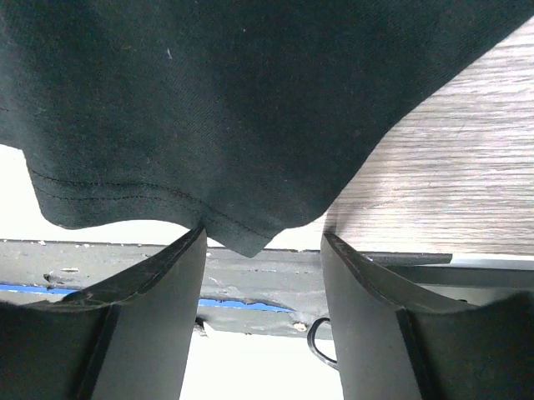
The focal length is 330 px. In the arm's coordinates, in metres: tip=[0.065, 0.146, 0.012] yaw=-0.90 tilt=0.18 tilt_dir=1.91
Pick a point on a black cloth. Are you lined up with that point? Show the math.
Black cloth: pixel (227, 116)
Spot straight below the gripper: (262, 238)
Error right in the image ≈ -0.009 m
Error up in the image ≈ 0.067 m
Image right, in the arm's axes = (cos(yaw), sin(yaw)) = (cos(-0.90), sin(-0.90)) = (0.622, -0.783)
Image up, in the arm's axes = (-sin(yaw), cos(yaw)) = (0.783, 0.622)
Move = error right × image right + error up × image up = -0.009 × (0.622, -0.783) + 0.067 × (0.783, 0.622) = (0.047, 0.049) m
New position = tip + move = (0.065, 0.146) + (0.047, 0.049) = (0.112, 0.195) m
Distance to move = √(0.047² + 0.049²) = 0.068 m
Lined up (within 0.02 m)? 0.068 ≥ 0.02, so no
